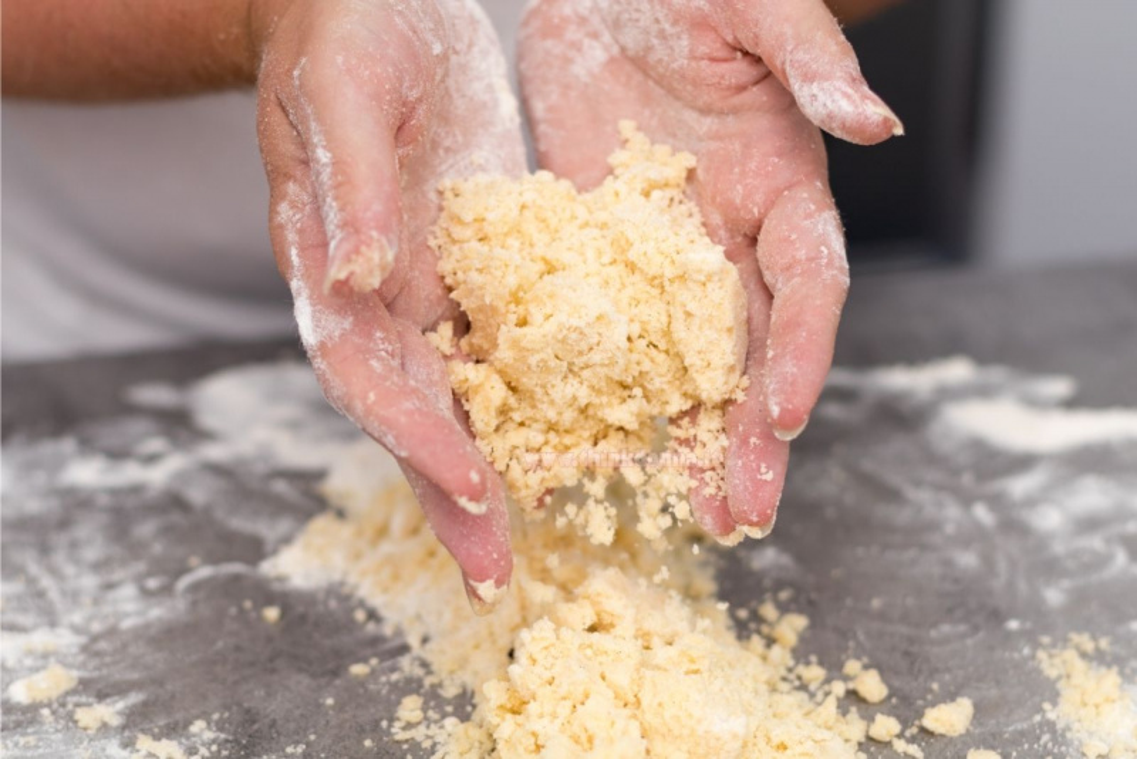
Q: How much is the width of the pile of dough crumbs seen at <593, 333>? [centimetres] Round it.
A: My estimate is 8 centimetres.
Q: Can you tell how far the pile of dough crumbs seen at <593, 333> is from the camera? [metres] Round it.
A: Its depth is about 0.43 metres.
